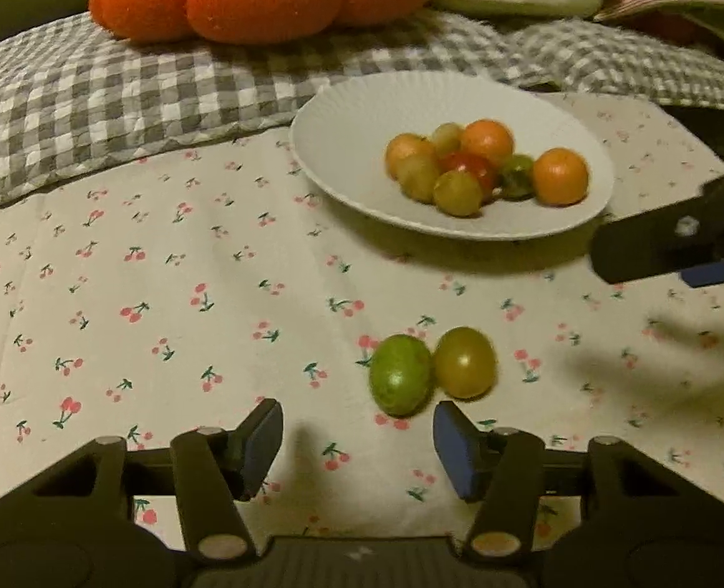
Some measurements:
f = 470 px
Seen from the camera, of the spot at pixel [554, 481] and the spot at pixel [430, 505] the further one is the spot at pixel [430, 505].
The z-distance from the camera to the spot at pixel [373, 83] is 339 millimetres.
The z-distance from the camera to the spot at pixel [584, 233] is 276 millimetres.
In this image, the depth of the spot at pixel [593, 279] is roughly 247 millimetres.
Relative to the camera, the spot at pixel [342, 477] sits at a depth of 173 millimetres.
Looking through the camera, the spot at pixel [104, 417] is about 187 millimetres away.
